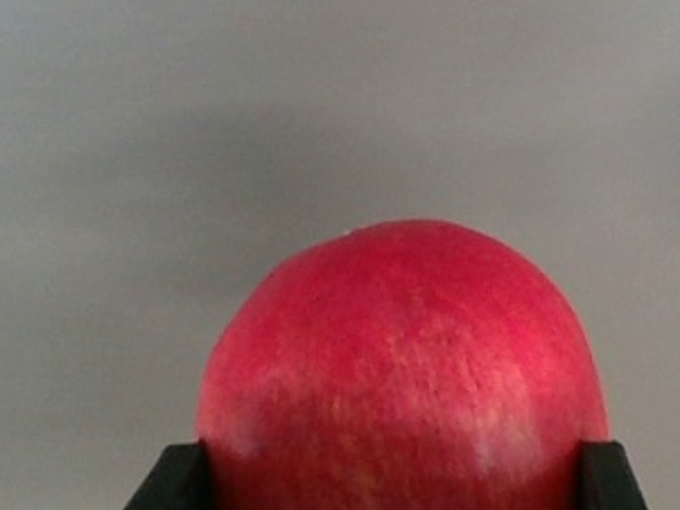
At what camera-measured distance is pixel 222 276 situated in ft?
1.22

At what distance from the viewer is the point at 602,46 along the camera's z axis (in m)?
0.30

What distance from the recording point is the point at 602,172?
31.7cm

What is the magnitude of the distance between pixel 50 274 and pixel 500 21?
21.7cm

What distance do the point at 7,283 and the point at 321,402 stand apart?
11.27 inches

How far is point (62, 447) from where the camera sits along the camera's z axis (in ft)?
1.41

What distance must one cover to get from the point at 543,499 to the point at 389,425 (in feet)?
0.09

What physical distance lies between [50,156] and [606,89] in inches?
8.61

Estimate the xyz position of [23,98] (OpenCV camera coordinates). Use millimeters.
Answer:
(-122, -62, 352)

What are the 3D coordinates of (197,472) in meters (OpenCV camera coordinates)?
(-0.023, 0.036, 0.156)

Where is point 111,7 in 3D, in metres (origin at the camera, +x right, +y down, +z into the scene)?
(-0.084, -0.092, 0.328)

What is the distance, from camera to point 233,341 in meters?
0.16

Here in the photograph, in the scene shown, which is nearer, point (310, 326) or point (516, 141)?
point (310, 326)

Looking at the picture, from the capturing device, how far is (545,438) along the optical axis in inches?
5.62

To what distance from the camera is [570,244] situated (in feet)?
1.09

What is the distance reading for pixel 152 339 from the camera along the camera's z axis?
1.286 ft

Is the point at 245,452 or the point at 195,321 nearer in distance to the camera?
the point at 245,452

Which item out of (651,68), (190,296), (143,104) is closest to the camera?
(651,68)

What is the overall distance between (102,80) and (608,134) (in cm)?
19.2

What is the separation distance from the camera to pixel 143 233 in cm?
36.9

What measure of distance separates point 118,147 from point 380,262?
225 millimetres

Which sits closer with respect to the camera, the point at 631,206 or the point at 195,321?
the point at 631,206

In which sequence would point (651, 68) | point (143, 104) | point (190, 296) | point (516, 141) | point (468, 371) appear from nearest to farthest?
point (468, 371) → point (651, 68) → point (516, 141) → point (143, 104) → point (190, 296)
